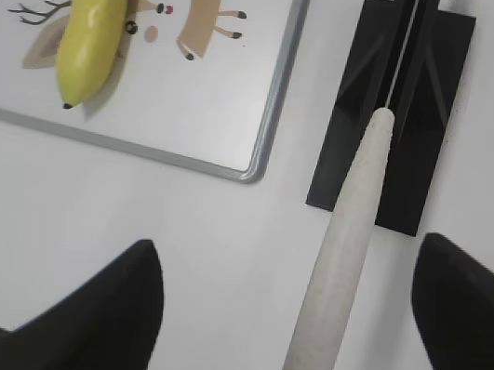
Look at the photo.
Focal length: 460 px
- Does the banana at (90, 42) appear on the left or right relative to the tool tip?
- Left.
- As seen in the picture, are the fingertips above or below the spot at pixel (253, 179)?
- Below.
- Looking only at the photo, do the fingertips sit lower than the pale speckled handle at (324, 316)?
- No.
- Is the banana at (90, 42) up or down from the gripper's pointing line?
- Up.
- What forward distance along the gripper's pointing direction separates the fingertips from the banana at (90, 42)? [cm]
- Approx. 23.5 cm.
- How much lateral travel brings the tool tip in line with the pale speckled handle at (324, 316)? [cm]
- 1.3 cm to the right.
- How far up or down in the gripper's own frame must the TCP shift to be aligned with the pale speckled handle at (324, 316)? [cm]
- 4.5 cm down.
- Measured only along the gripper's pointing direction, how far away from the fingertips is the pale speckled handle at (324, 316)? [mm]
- Approx. 35 mm.
